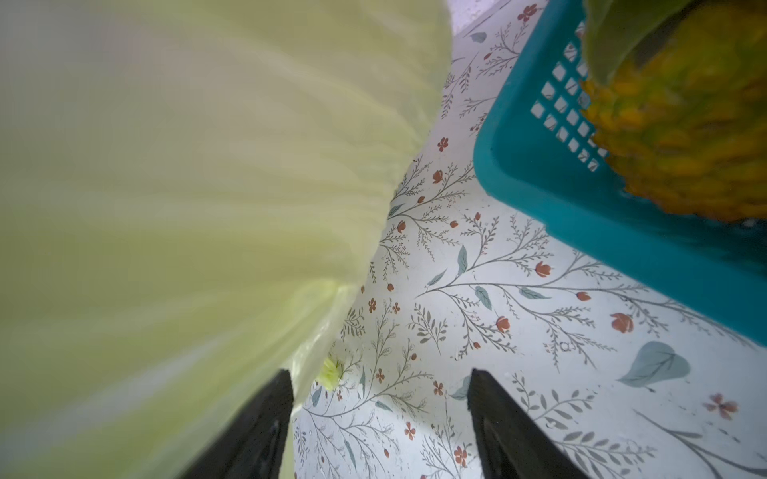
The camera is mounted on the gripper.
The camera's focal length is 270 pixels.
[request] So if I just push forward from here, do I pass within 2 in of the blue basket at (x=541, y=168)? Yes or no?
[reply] No
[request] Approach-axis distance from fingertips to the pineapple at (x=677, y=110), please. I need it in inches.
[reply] 1.7
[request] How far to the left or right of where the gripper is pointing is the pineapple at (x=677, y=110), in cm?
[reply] right: 10.5
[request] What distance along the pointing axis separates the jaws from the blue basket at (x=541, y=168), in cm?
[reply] 10.6
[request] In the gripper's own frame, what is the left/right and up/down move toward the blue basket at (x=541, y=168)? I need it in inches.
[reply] right: 3.9 / up: 1.9
